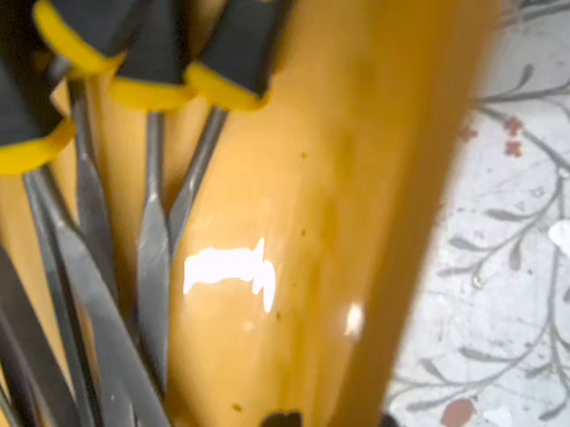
Q1. Does the camera see the surface at (488, 394) from a shorter distance than the surface at (494, 209)?
A1. no

